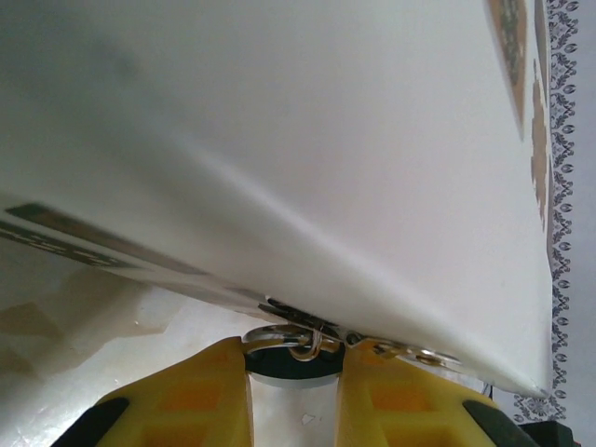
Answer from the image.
Which one is more distant from the lens: point (209, 327) or point (33, 385)? Answer: point (209, 327)
Which one is more distant from the lens: point (171, 74) or point (265, 358)? Answer: point (265, 358)
Which one is more distant from the lens: point (547, 428) or point (60, 299)? Answer: point (547, 428)
Depth to point (329, 400), please. No need to be exact. Answer: approx. 0.20 metres
Say how far point (60, 299) is from point (171, 74). No need to be exact. Answer: approx. 0.08 metres
